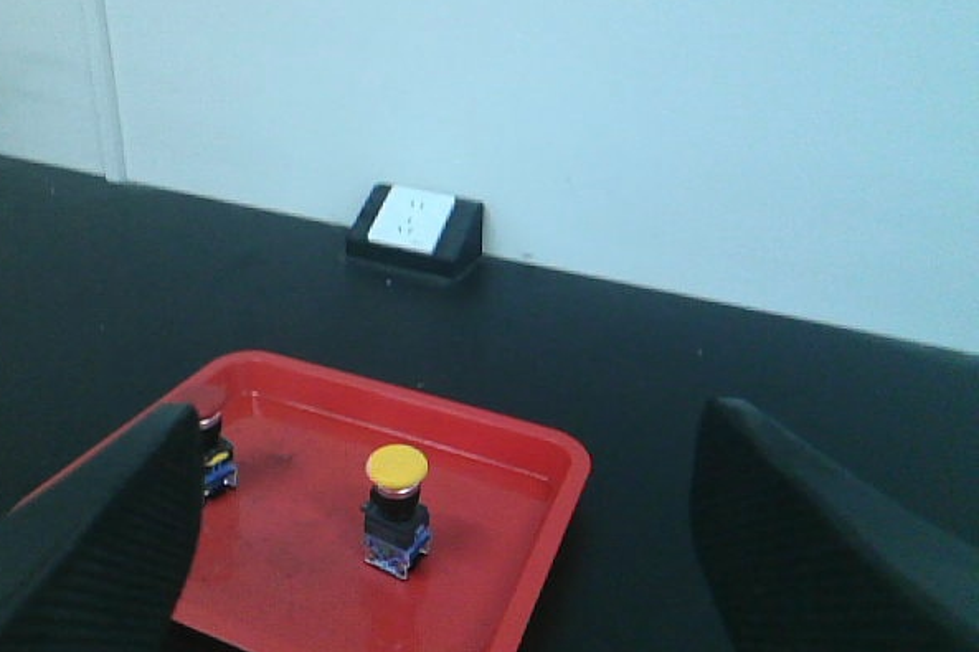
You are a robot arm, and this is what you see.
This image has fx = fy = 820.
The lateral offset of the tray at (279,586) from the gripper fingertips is 10.3 cm left.
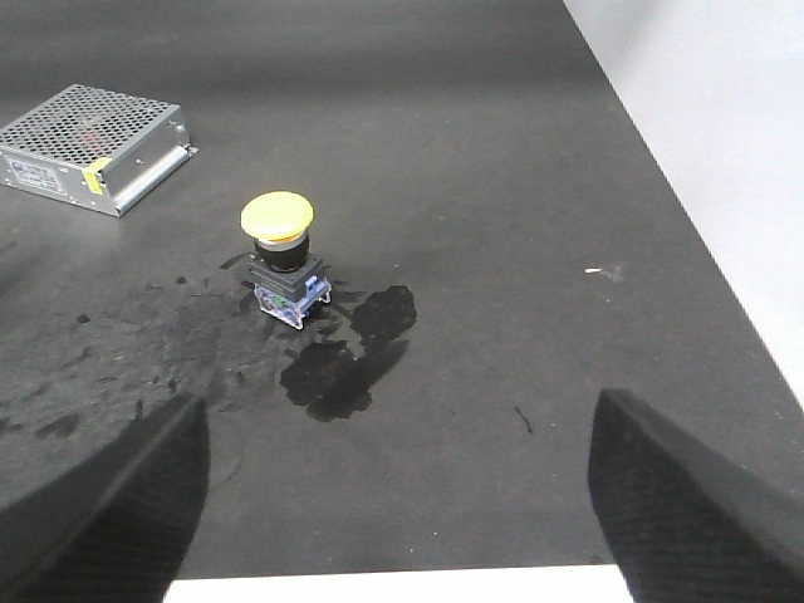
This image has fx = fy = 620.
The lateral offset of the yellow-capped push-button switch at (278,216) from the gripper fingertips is 6.4 cm left.
